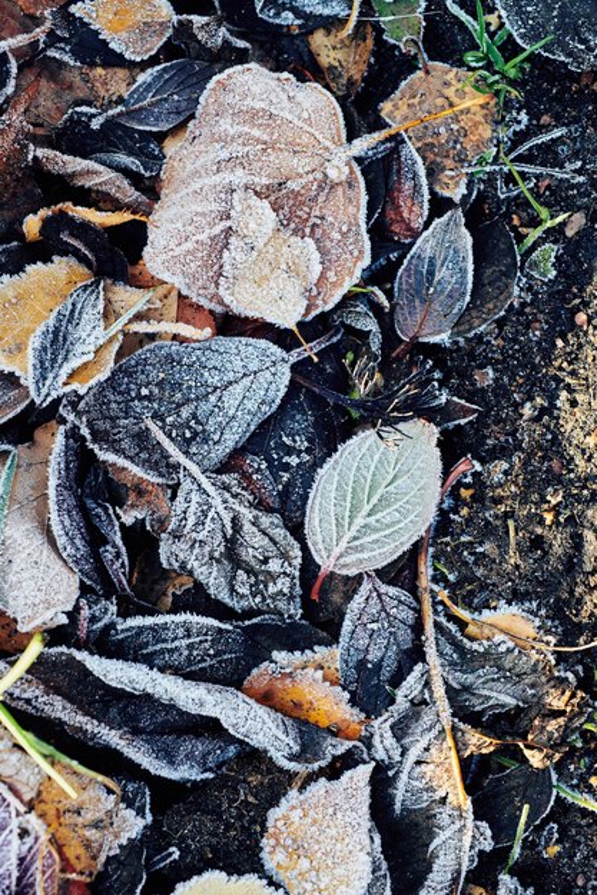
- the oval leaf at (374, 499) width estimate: 0.04 m
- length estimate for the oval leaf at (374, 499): 0.06 m
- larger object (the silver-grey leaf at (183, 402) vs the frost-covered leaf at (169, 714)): The frost-covered leaf
